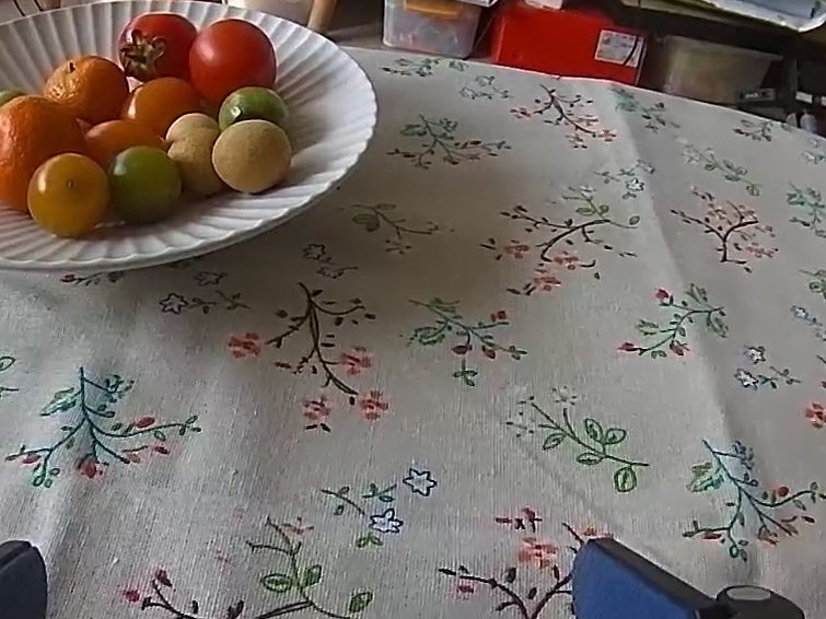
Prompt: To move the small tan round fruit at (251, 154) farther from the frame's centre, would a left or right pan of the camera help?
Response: right

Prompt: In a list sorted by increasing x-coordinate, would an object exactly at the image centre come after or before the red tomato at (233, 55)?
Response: after

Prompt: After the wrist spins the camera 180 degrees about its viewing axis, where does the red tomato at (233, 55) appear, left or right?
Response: right

